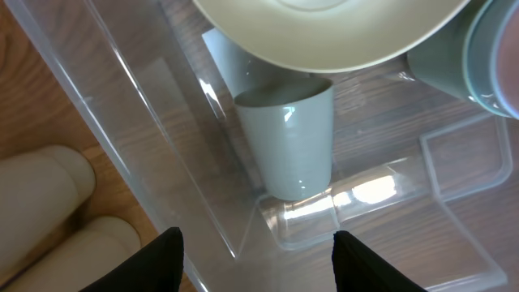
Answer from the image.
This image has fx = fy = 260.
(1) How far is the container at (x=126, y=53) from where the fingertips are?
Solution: approximately 22.6 centimetres
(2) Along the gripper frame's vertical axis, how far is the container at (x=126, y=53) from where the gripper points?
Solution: up by 4.3 centimetres
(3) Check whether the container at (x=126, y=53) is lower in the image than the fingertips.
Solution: no
